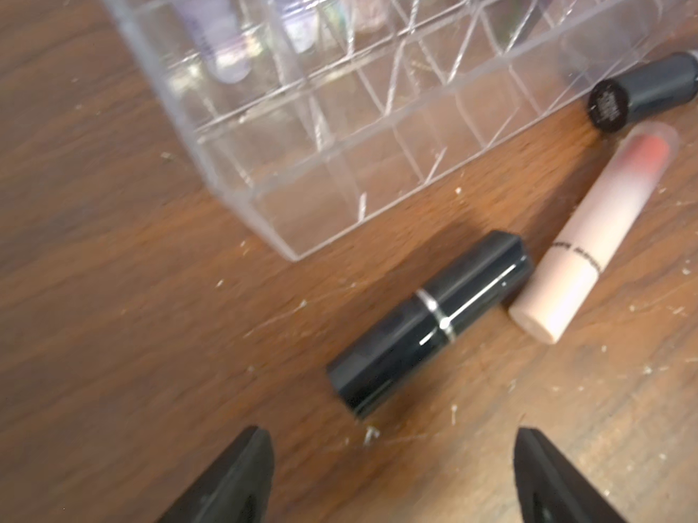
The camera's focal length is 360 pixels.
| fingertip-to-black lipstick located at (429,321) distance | 0.034 metres |
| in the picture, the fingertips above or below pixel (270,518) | above |
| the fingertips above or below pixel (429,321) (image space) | below |
